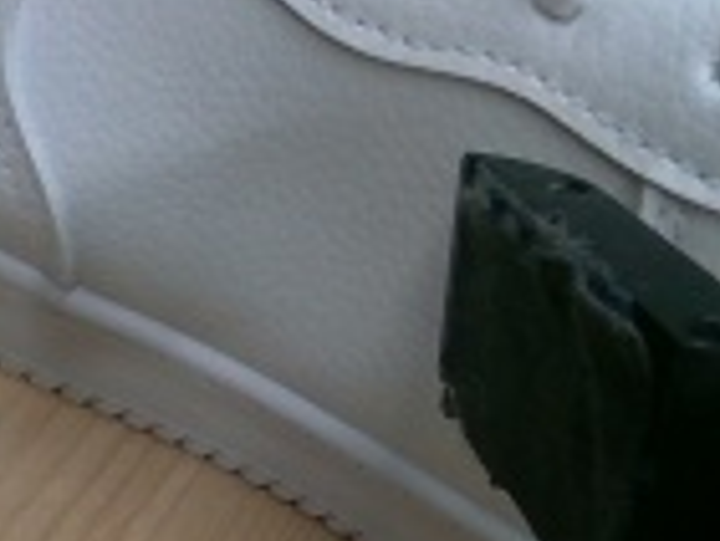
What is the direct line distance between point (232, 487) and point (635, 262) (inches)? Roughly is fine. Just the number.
4
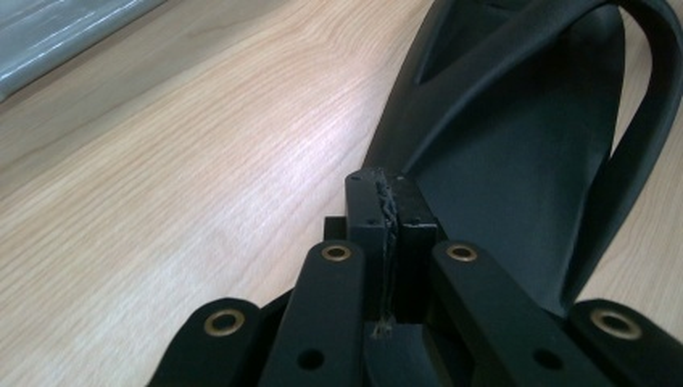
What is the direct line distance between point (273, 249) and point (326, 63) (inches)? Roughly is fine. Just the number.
4
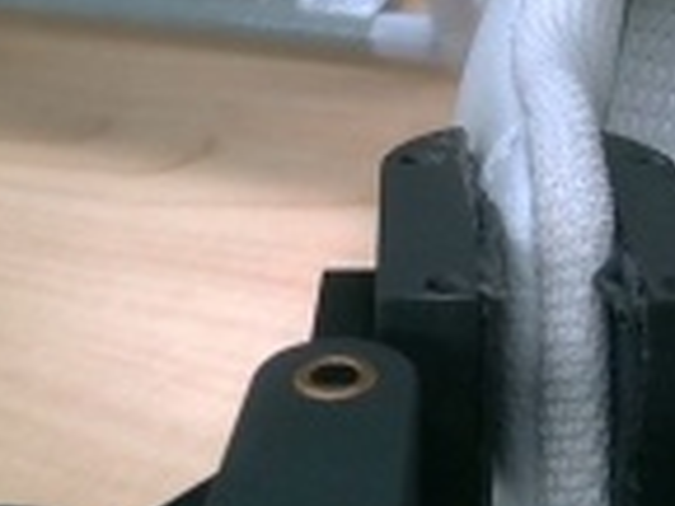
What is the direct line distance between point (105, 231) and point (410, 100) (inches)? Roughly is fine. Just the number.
3
